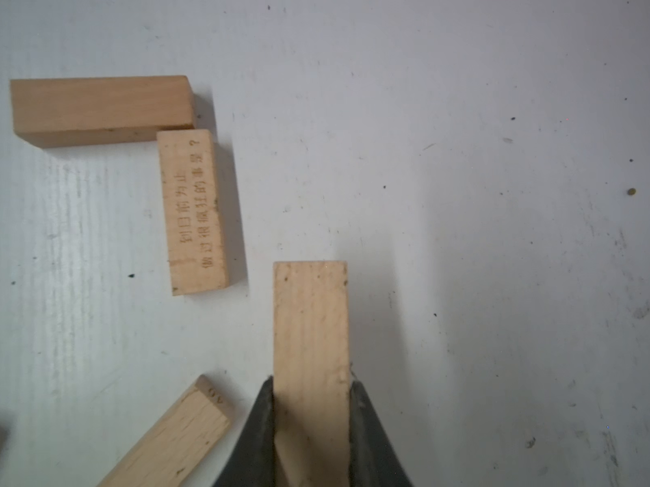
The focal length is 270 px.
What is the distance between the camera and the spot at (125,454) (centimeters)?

Approx. 12.2 centimeters

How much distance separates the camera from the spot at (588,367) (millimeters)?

Approx. 198 millimeters

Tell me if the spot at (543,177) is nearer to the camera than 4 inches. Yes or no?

No

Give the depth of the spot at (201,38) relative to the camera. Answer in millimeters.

Approx. 152 millimeters

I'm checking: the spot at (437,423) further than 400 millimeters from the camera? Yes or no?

No

